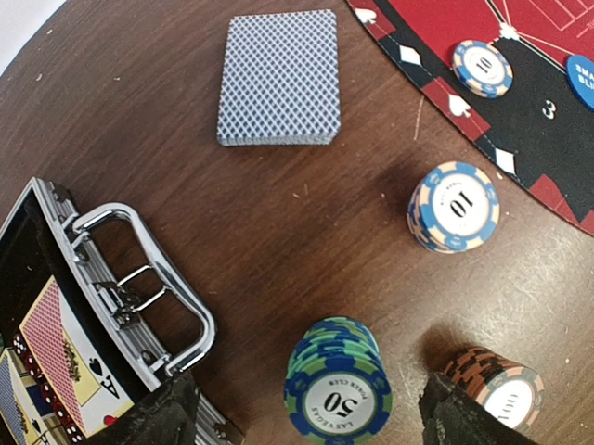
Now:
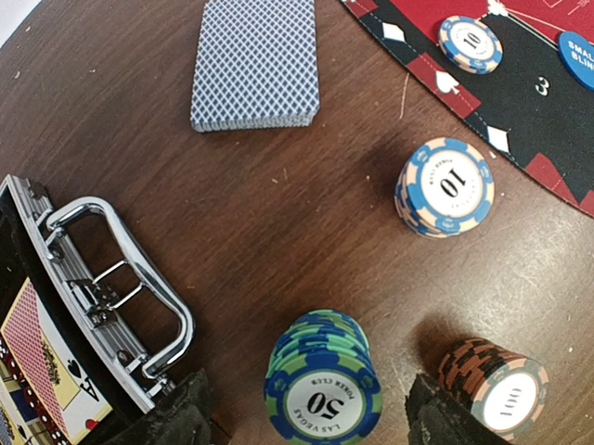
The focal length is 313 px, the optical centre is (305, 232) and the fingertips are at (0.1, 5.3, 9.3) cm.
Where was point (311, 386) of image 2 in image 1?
[328, 386]
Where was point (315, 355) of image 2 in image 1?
[333, 358]
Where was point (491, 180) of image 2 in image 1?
[497, 202]
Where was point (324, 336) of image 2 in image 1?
[341, 342]
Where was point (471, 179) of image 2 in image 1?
[479, 201]
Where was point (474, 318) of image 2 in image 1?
[477, 328]
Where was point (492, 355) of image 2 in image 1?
[492, 363]
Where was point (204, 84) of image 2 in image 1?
[231, 101]
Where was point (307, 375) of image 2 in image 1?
[325, 377]
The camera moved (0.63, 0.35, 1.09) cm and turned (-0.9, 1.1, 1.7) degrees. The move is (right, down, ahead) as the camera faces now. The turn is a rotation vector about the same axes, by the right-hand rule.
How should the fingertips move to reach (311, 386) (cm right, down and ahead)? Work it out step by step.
Match in image 1: (328, 386)
Lens distortion: too large to triangulate
Estimated depth ≈ 9.5 cm
Right of the camera ≈ 0.2 cm
Down from the camera ≈ 5.1 cm
From the fingertips = (right, down, depth) - fingertips = (0.2, 5.1, 9.5) - (0.1, 5.3, 9.3) = (0.1, -0.2, 0.2) cm
Would the fingertips close on that exact spot? yes
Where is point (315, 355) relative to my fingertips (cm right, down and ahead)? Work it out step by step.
Match in image 1: (333, 358)
Lens distortion: too large to triangulate
Estimated depth ≈ 9.6 cm
Right of the camera ≈ 0.3 cm
Down from the camera ≈ 4.0 cm
From the fingertips = (right, down, depth) - fingertips = (0.3, 4.0, 9.6) - (0.1, 5.3, 9.3) = (0.2, -1.3, 0.3) cm
Would the fingertips close on that exact spot? maybe
